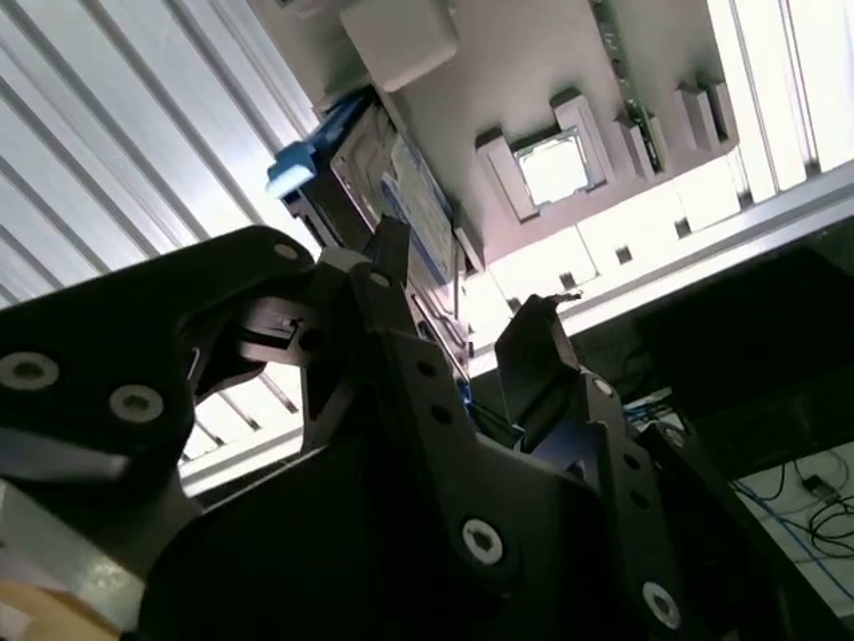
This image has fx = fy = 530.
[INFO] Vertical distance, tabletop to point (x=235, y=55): 0 mm
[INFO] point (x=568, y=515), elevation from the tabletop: 271 mm
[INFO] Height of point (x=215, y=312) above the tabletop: 252 mm
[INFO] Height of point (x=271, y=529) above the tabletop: 286 mm
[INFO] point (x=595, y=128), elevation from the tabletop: 17 mm
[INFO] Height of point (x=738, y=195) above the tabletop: 0 mm
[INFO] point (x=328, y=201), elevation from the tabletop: 154 mm
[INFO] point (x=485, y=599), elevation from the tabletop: 291 mm
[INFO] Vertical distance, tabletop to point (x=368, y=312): 239 mm
